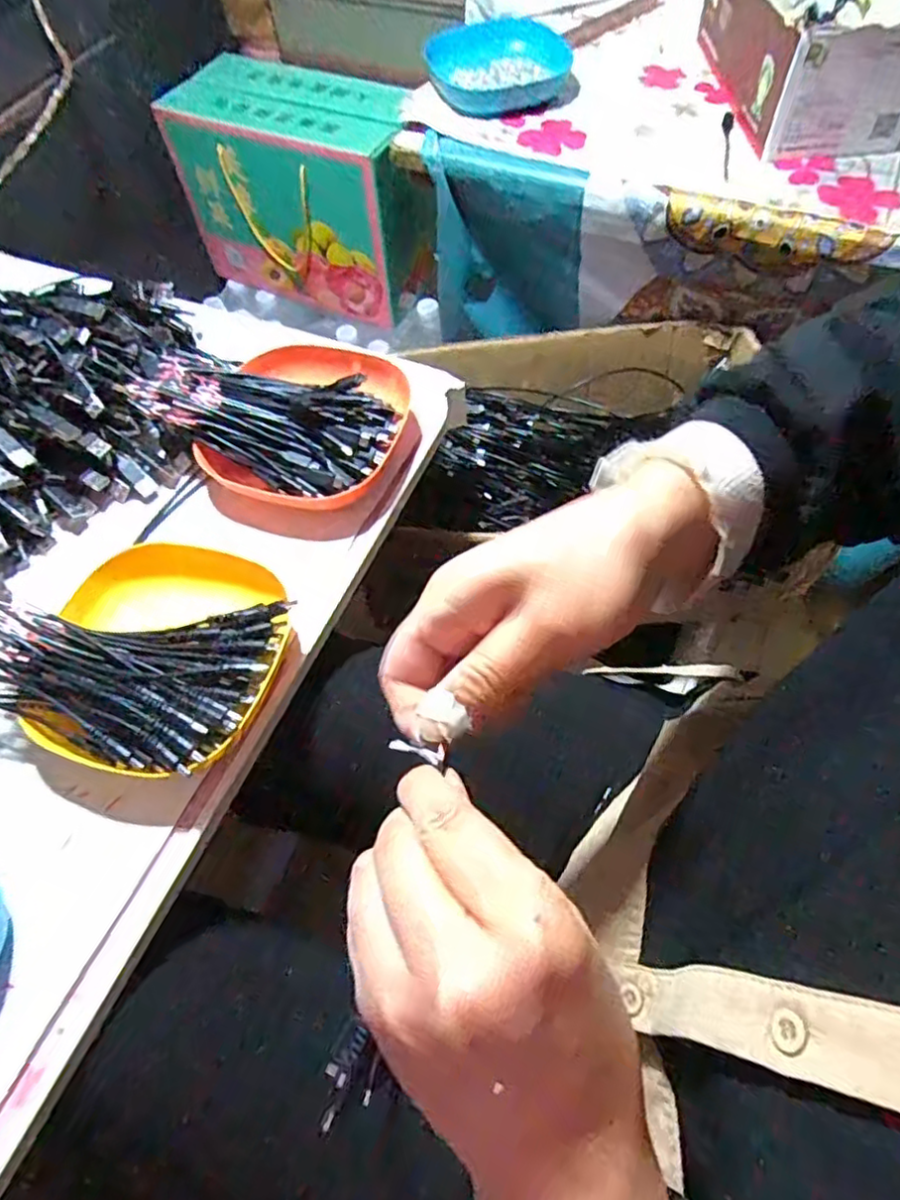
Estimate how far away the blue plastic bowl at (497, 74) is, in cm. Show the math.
Opposite edges: (424, 61), (573, 61)
Actual size ~ 15.2 cm
Apparent size = 573 - 424 = 149 px
Focal length ~ 650 px
Distance from the camera = focal length * actual size / apparent size = 650 * 15.2 / 149 = 66.3 cm
